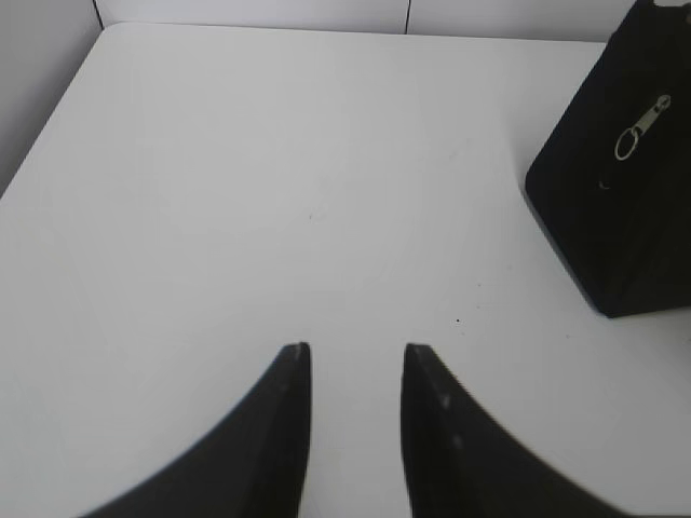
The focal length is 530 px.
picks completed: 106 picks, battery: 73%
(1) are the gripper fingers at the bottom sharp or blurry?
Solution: a bit blurry
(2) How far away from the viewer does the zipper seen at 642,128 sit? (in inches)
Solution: It's roughly 12.3 in from the lens.
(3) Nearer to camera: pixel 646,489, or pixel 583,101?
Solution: It looks like pixel 646,489 is nearer.
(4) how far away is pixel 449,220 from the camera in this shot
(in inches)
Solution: Its depth is about 16.6 in.
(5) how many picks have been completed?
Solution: 106 picks have been completed.
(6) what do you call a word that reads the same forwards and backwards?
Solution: a palindrome
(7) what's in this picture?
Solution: a mostly bare white surface with a black item with a zipper pull at the right edge, and two dark gripper fingers at the bottom.
